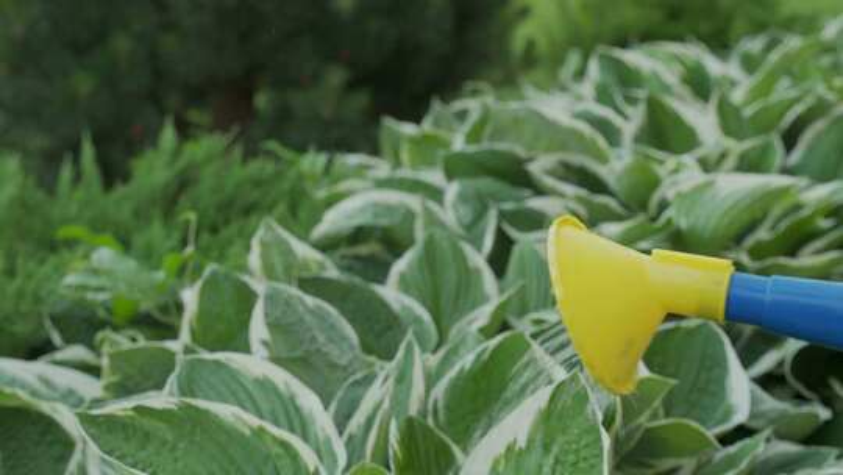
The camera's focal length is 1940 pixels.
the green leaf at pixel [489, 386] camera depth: 122 cm.
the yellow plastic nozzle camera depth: 101 cm.
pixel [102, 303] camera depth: 161 cm.
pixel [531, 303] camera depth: 147 cm.
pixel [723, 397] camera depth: 131 cm.
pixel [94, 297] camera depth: 159 cm.
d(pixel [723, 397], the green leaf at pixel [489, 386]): 19 cm.
